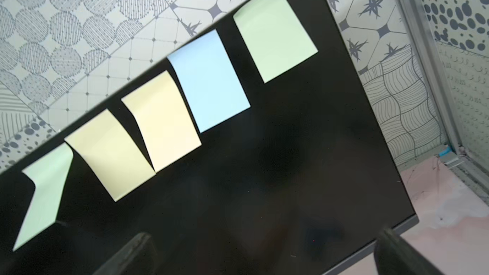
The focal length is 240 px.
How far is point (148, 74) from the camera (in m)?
0.229
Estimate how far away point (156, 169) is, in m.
0.224
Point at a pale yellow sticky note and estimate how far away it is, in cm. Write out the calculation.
Position in the image: (155, 103)
Edge pixels: (145, 83), (180, 157)
Size in the image = √((180 - 145)² + (157 - 83)²) = 82 px
Actual size ≈ 7.6 cm
Depth = focal length × actual size / size in the image = 240 × 7.6 / 82 = 22.2 cm
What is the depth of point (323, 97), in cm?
26.2
